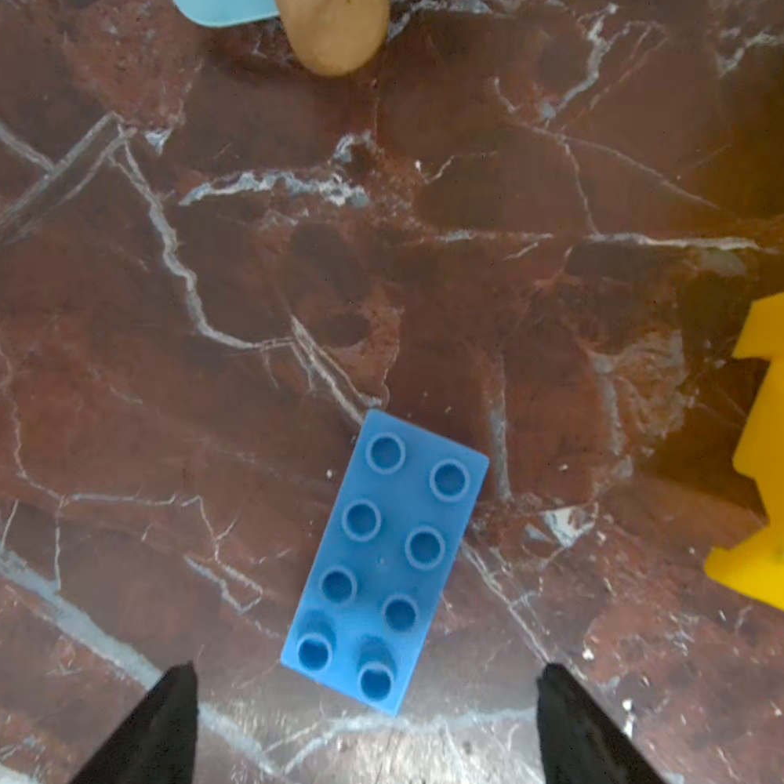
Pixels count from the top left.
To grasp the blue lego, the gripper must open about 1.2 in.
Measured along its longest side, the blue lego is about 2.5 in.
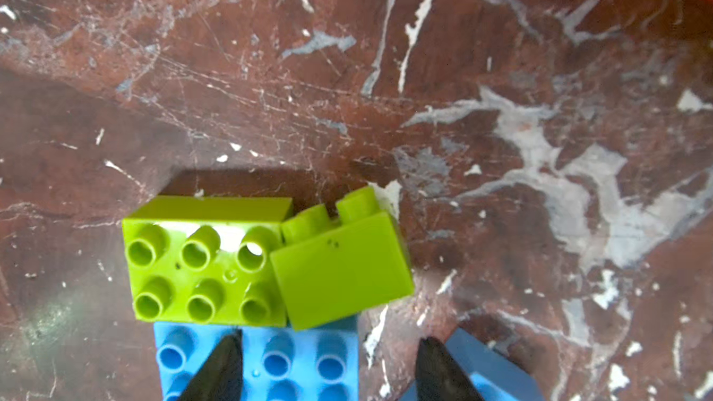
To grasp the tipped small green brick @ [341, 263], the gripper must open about 1.4 in.
